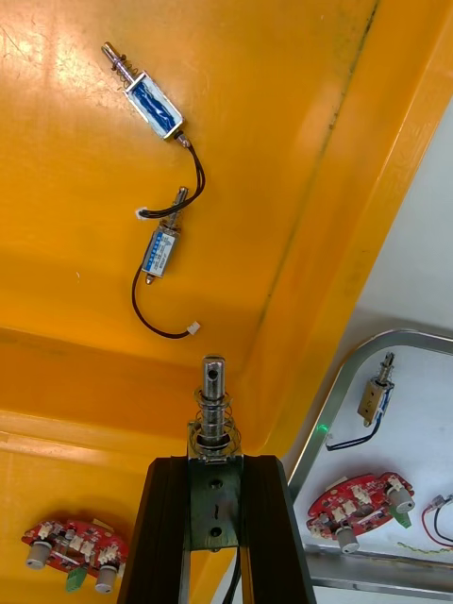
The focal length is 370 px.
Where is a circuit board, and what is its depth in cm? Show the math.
Location: (367, 502)
Edge pixels: (309, 529), (406, 481)
Apparent size = sqrt((406 - 309)^2 + (529 - 481)^2) = 108 px
True size: about 9.2 cm
Depth = focal length * true size / apparent size = 370 * 9.2 / 108 = 31.5 cm
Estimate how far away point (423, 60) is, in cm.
14.0
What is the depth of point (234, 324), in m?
0.249
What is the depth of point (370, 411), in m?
0.263
